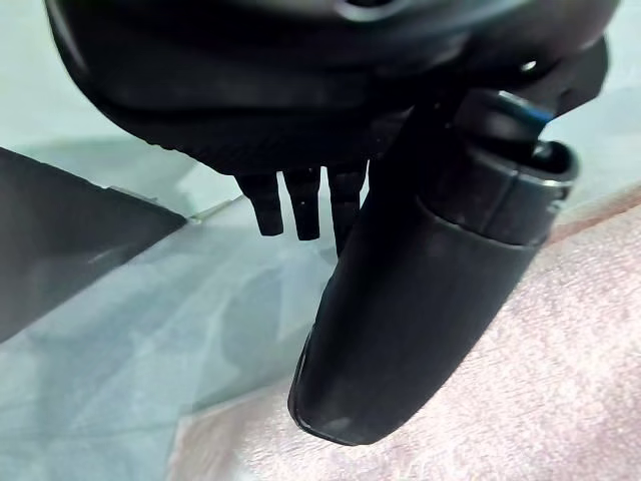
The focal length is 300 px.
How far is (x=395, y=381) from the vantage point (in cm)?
7.2

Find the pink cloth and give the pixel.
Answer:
(561, 382)

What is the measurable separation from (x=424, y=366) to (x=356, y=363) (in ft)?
0.053

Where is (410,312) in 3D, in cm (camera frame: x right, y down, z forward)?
(1.6, 1.3, 6.3)

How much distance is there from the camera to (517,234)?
54 millimetres

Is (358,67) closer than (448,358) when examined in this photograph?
Yes

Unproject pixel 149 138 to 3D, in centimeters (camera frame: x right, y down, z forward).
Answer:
(-3.9, -2.4, 6.3)

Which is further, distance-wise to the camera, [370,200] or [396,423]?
[396,423]

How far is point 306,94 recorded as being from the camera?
5.5cm

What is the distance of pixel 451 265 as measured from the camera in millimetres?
57

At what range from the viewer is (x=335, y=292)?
74 millimetres

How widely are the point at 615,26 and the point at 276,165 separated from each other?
27.3 cm

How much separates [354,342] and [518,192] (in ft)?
0.143

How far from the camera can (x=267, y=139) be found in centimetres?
6.6

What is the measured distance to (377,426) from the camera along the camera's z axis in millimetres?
84

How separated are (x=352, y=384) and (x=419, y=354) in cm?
1.7

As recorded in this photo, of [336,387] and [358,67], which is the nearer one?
[358,67]

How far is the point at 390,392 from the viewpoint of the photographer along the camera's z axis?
0.074m
